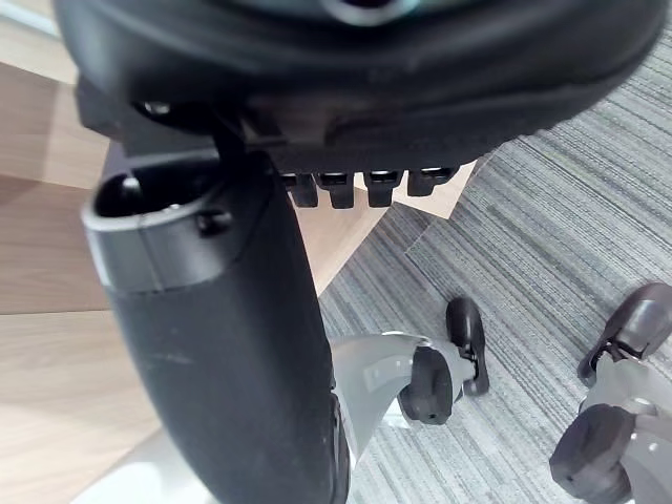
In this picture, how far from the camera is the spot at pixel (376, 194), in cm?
13.4 centimetres
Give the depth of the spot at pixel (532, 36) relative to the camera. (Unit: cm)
4.0 centimetres
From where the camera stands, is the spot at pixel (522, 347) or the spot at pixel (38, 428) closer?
the spot at pixel (38, 428)
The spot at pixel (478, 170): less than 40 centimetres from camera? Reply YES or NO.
NO
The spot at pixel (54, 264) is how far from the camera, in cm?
56.0 centimetres
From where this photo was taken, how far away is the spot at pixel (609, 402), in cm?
33.8 centimetres
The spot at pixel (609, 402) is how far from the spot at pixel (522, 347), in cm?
24.9 centimetres
